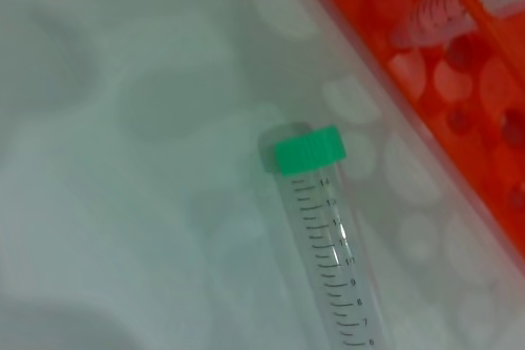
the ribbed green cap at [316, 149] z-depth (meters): 0.181
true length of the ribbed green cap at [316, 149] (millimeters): 20
